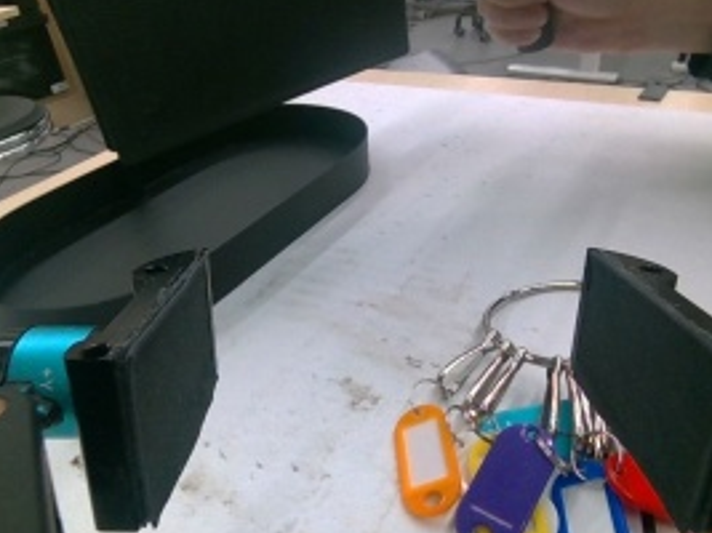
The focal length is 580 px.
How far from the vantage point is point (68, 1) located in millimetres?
254

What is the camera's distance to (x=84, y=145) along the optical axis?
7.804 ft

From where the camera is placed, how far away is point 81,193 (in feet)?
1.29

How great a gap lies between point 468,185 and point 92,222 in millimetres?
261

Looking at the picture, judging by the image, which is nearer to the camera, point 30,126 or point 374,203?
point 374,203

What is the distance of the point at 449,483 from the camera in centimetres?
19.8

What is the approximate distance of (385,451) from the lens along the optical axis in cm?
22.1

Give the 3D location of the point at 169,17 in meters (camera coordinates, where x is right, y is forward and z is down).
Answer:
(-0.091, 0.281, -0.121)

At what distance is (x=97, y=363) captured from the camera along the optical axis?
71 mm

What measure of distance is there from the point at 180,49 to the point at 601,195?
27.0 centimetres

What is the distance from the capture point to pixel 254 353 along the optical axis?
27.5 cm

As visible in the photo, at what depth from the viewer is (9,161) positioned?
1.01 m

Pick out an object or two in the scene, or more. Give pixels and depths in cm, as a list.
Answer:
- keys (505, 483): 19.0 cm

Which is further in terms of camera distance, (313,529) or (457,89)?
(457,89)

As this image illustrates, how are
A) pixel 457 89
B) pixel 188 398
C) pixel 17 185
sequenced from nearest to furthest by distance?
pixel 188 398 < pixel 457 89 < pixel 17 185

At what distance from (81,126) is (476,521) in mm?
2800

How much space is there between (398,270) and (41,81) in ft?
9.04

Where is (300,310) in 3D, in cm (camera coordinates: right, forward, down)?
(-2.9, 30.0, 2.3)
